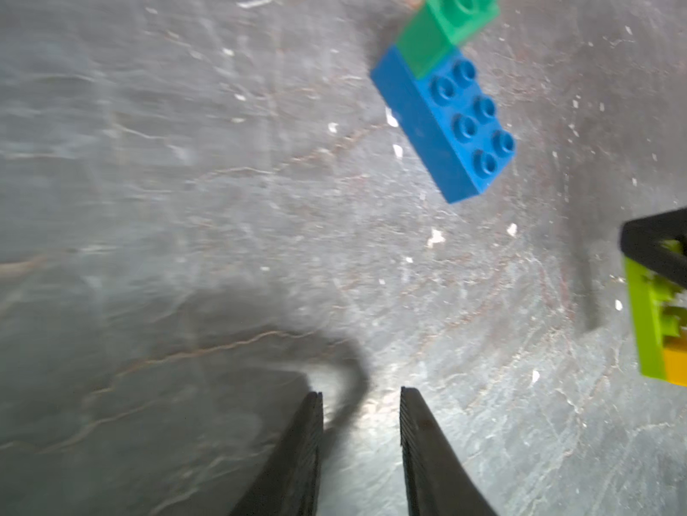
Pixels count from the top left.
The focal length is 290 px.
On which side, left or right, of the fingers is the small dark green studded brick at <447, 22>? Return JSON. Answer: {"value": "right"}
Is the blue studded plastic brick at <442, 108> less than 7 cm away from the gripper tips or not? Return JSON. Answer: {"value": false}
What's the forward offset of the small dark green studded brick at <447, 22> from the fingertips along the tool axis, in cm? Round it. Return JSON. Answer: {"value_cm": 5}
